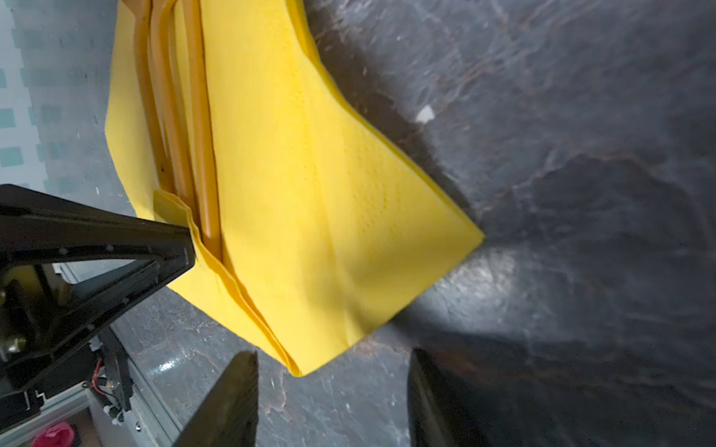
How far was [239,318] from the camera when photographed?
15.9 centimetres

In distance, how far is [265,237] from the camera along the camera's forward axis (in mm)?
131

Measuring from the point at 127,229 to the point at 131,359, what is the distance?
282 mm

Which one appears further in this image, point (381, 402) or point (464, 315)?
point (381, 402)

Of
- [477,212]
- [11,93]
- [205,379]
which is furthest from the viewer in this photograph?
[11,93]

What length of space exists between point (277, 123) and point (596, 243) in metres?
0.086

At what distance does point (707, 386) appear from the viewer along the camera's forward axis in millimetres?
64

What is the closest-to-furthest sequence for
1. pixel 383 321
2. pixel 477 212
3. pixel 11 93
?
pixel 477 212 → pixel 383 321 → pixel 11 93

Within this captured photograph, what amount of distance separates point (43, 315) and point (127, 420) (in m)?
0.370

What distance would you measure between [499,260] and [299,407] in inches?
4.30

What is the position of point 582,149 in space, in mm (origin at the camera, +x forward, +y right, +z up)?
(64, 38, 12)

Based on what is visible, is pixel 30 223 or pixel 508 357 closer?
pixel 508 357

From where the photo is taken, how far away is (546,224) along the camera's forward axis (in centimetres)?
7.1

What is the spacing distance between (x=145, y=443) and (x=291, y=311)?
14.45 inches

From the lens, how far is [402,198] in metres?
0.086

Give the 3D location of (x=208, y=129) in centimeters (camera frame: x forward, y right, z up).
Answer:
(14.2, -6.2, 3.7)

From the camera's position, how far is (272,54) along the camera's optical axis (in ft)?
0.333

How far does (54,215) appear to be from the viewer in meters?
0.137

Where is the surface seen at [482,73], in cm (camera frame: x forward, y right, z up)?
(7.0, 2.4, 2.8)

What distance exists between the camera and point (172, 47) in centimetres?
14.7

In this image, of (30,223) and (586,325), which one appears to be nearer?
(586,325)

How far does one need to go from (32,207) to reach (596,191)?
7.19 inches

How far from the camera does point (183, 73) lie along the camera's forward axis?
14.6 cm
